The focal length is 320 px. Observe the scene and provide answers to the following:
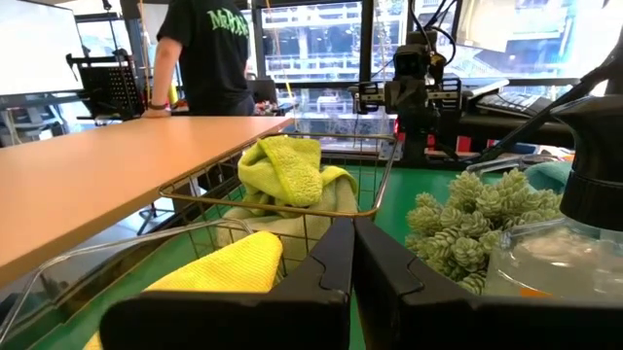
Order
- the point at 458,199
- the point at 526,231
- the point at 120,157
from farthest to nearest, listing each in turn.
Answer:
the point at 120,157 → the point at 458,199 → the point at 526,231

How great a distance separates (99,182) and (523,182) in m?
0.767

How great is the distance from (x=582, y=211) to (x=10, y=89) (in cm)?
445.8

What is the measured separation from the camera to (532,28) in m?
2.900

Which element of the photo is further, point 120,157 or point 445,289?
point 120,157

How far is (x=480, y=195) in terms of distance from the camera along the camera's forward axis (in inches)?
10.20

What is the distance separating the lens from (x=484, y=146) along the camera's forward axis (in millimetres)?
989

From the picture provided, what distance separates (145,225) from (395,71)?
51.7 cm

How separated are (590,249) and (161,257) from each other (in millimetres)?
441

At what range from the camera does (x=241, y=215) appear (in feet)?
1.196

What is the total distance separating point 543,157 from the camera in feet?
2.384

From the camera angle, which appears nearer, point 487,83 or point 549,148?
point 549,148

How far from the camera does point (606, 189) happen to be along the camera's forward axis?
0.139 meters

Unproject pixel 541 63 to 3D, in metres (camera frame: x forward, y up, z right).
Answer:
(2.961, 1.089, 2.160)

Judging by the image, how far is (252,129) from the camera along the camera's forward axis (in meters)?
1.152

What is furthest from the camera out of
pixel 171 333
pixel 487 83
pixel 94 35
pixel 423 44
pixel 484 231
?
pixel 94 35

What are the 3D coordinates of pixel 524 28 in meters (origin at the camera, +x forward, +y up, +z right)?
(2.918, 1.402, 1.965)

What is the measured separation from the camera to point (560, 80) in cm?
295.6

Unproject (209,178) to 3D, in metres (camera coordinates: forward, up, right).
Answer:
(0.792, -0.001, -0.263)

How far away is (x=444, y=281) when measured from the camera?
6.4 cm

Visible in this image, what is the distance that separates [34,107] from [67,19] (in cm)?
108.9

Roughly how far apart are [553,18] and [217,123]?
10.642ft
